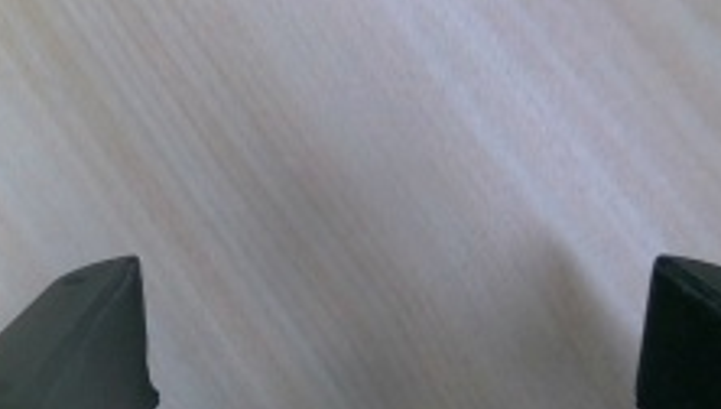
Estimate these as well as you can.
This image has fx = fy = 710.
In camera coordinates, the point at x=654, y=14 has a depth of 13 centimeters.
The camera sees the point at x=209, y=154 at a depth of 13 centimeters.
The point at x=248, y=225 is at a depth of 13 centimeters.
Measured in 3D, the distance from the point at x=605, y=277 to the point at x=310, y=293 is 5 centimeters.
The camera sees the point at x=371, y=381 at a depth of 13 centimeters.
